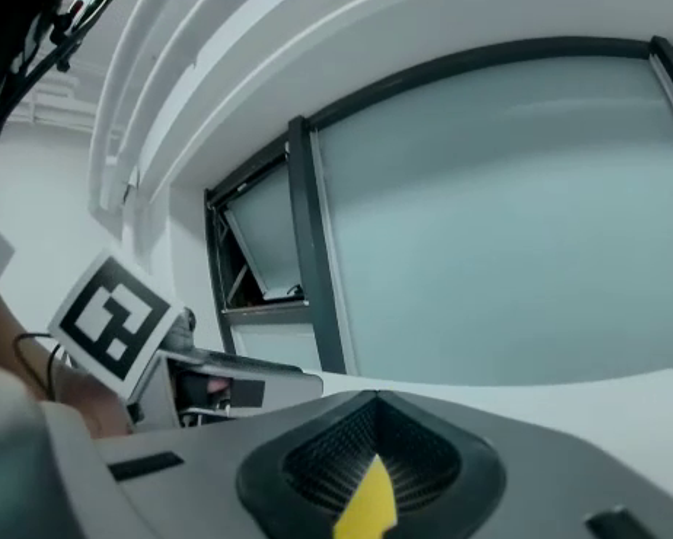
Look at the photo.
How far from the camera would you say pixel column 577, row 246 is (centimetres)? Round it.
42
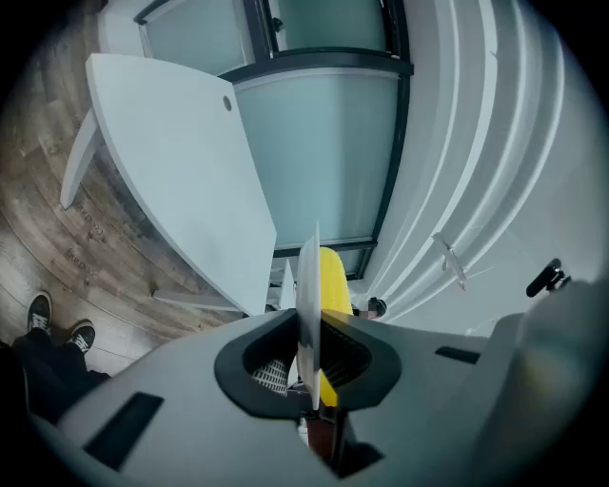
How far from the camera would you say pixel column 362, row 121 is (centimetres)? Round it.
74
